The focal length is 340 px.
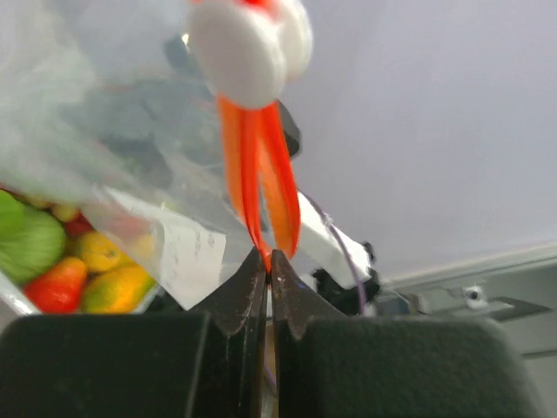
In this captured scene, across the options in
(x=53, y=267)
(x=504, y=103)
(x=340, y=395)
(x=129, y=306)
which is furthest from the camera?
(x=504, y=103)

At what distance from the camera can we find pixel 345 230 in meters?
0.845

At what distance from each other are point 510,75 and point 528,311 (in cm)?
46.3

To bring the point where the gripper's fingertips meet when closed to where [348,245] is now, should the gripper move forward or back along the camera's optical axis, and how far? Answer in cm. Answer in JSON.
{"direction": "forward", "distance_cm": 37.4}

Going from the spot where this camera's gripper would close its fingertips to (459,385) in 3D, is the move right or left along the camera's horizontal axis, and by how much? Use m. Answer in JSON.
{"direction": "right", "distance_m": 0.018}

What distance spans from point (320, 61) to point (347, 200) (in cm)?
31.3

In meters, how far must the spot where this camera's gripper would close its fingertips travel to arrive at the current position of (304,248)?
0.364

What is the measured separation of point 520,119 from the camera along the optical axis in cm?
66.0

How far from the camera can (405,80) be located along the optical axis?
2.154 ft

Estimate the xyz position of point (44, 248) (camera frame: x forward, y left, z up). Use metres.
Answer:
(0.406, 0.273, -0.044)

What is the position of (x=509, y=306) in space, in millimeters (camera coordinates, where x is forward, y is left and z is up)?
(709, -500, -197)

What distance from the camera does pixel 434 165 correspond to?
730mm

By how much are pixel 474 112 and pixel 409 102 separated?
0.128 m

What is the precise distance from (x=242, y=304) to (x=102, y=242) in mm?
434

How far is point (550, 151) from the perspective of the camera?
0.681 meters

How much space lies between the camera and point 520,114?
656 mm

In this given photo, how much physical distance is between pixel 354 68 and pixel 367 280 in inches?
16.13

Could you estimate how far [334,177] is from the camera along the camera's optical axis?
2.565 ft

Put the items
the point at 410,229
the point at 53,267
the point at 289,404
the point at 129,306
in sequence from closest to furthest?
the point at 289,404, the point at 53,267, the point at 129,306, the point at 410,229

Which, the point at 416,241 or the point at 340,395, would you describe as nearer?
the point at 340,395

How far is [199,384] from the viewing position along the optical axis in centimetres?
3.0

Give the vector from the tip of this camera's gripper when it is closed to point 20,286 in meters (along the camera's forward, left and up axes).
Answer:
(0.252, 0.298, -0.071)

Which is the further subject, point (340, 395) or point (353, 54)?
point (353, 54)

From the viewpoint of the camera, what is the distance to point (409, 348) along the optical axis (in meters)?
0.031

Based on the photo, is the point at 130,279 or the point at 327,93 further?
the point at 327,93

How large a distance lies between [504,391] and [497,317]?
2.698 ft

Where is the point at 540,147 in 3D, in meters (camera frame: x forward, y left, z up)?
(0.680, -0.542, 0.130)
